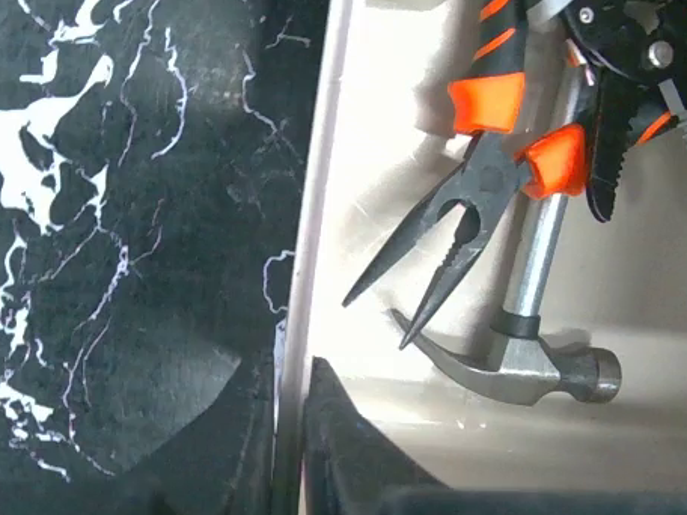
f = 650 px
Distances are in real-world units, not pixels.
1. I'm wondering how far the spot at pixel (234, 83) is from the spot at pixel (580, 11).
0.103m
2. Based on this photo, what's the distance between the spot at pixel (407, 321) and the spot at pixel (45, 286)?
0.122m
3. From the spot at pixel (192, 342), how far is the spot at pixel (287, 113)?
0.083m
4. How far back from the lens is the spot at pixel (580, 11)?
0.188m
5. What depth would a depth sensor at the camera report for the spot at pixel (287, 113)?
0.214m
